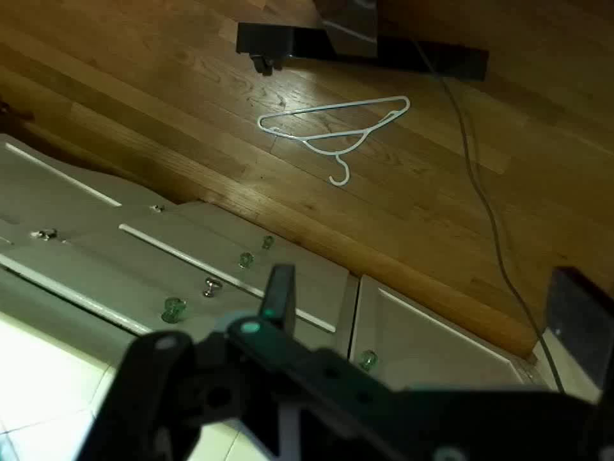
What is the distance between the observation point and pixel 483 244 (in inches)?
50.10

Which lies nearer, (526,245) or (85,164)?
(526,245)

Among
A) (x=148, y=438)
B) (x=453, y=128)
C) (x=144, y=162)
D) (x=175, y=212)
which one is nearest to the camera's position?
(x=148, y=438)

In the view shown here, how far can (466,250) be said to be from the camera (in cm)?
128.2

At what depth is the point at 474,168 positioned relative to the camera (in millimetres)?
1238

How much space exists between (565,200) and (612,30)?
16.92 inches

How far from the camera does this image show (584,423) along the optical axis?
7.7 centimetres

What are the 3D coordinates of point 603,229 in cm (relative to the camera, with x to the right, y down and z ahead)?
(79.4, -0.3, 121.9)

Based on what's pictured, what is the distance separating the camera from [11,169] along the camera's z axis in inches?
36.95

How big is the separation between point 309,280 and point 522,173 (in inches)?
25.49

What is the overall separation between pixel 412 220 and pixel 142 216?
2.295 feet

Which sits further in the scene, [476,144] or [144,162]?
[144,162]

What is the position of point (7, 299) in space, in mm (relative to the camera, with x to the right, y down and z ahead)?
(-332, 77, 539)

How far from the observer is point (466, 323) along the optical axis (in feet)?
4.332

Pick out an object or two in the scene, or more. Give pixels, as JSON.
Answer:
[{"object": "hanger", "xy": [336, 130]}]

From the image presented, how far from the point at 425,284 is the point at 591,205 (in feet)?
1.588

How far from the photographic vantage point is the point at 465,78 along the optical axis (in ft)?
3.564

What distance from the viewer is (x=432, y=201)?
1271 mm
